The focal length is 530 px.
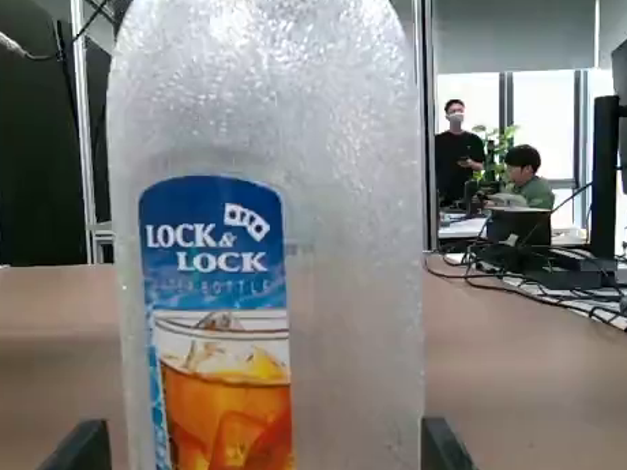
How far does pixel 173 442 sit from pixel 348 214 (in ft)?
0.226

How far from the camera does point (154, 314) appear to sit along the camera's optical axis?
0.125 meters

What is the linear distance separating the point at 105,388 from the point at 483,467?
0.318 m

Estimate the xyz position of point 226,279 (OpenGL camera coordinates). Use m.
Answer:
(-0.019, -0.010, -0.118)

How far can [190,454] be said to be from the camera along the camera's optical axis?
0.407ft

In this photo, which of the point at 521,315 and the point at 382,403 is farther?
the point at 521,315

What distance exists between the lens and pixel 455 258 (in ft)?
4.197

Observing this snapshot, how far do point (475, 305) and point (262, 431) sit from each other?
2.241 feet

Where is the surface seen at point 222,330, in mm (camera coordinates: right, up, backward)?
(-21, -22, -119)

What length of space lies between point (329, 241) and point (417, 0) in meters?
1.373

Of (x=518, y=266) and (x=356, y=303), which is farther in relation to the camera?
(x=518, y=266)

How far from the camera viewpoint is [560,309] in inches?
28.56

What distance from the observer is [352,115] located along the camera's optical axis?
125 millimetres

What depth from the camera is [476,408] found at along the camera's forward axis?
1.334 ft

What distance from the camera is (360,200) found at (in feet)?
0.415

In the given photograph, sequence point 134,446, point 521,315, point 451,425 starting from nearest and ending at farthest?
point 134,446, point 451,425, point 521,315

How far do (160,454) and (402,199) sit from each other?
8.8cm

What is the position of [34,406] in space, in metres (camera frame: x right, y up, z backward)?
(-0.226, -0.140, -0.419)

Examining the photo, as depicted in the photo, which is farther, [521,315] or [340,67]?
[521,315]

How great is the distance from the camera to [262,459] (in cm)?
12.2

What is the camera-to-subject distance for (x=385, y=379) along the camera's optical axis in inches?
5.34

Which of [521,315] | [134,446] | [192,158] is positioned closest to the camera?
[192,158]
